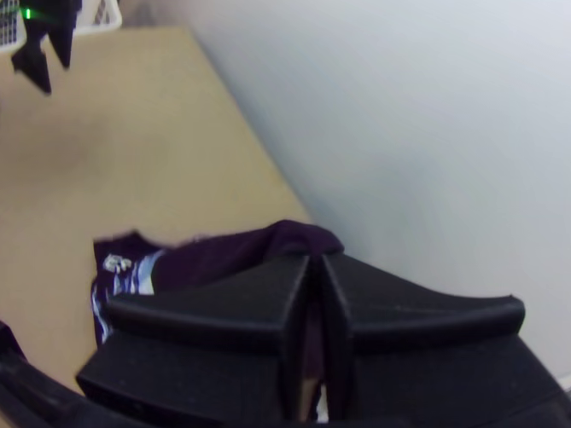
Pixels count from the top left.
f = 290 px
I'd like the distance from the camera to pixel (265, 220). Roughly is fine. The camera is 63 centimeters from pixel (265, 220).
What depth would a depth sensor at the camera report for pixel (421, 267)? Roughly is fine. Approximately 61 centimeters.
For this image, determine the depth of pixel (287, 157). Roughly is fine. The camera is 73 centimeters from pixel (287, 157).
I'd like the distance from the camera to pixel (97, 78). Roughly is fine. It's roughly 53 centimeters from the lens.
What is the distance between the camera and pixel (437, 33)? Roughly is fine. It's roughly 39 centimeters from the lens.
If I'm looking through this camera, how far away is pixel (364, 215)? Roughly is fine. Pixel (364, 215) sits about 65 centimeters away.
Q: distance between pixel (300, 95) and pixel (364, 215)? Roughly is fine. roughly 31 centimeters
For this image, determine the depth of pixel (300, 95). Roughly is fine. About 63 centimeters from the camera.
